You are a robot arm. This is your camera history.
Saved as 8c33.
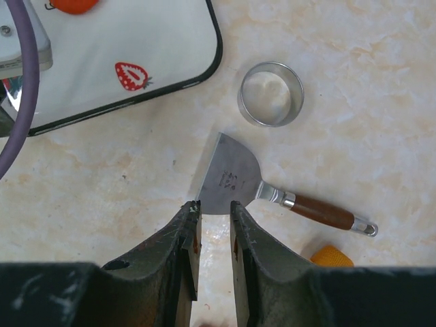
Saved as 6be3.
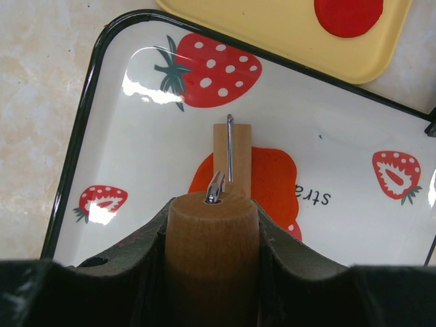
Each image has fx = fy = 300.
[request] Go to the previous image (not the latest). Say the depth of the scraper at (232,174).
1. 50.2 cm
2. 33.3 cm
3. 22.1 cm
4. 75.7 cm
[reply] 2. 33.3 cm
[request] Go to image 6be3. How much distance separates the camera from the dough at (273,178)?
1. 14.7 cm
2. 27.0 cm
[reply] 2. 27.0 cm
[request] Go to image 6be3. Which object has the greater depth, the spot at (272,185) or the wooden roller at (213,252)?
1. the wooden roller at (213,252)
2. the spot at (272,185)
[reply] 2. the spot at (272,185)
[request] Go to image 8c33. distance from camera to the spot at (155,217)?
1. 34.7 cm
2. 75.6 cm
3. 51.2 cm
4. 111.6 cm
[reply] 1. 34.7 cm
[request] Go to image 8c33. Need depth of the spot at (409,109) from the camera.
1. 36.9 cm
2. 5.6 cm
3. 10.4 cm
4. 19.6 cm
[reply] 1. 36.9 cm
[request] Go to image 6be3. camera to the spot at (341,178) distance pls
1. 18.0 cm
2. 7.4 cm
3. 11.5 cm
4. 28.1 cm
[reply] 4. 28.1 cm
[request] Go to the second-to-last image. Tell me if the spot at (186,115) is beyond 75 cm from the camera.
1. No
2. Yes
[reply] 1. No
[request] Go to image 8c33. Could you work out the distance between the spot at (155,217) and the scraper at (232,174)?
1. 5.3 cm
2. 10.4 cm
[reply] 2. 10.4 cm
